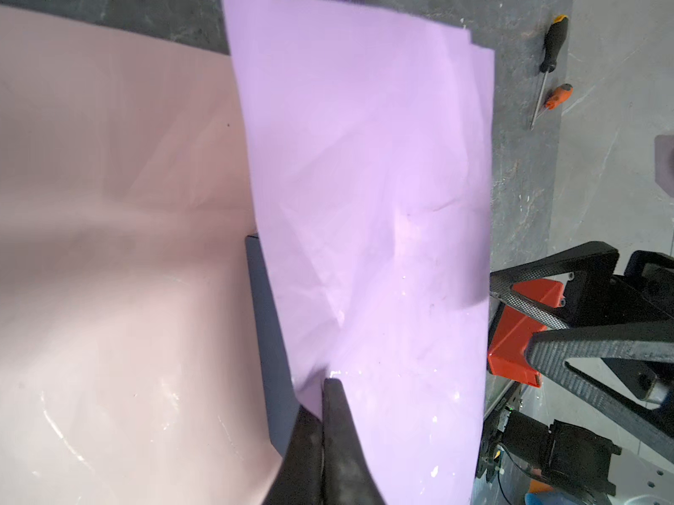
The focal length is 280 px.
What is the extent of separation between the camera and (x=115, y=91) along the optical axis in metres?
0.105

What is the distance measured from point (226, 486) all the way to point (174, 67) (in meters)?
0.207

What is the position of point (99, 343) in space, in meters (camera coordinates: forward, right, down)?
(0.114, -0.098, 0.035)

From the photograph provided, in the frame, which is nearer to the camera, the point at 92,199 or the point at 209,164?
the point at 92,199

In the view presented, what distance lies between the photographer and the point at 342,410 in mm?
79

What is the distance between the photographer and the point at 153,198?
0.119 meters

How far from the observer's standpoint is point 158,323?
0.420 ft

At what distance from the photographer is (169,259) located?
127mm

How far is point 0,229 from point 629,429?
0.271m

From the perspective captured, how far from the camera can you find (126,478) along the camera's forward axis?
0.128 m

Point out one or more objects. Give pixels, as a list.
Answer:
- gift box (266, 333)
- paper (371, 197)

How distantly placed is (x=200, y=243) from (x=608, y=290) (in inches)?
10.02

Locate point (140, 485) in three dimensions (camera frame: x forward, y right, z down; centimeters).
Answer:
(13.3, -9.2, 10.2)

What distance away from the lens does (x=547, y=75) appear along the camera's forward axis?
1.665ft

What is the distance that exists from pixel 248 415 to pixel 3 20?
0.190m

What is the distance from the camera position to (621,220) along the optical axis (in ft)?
2.025

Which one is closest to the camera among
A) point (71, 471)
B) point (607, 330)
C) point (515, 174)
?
point (71, 471)

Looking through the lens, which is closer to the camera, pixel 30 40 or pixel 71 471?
pixel 30 40
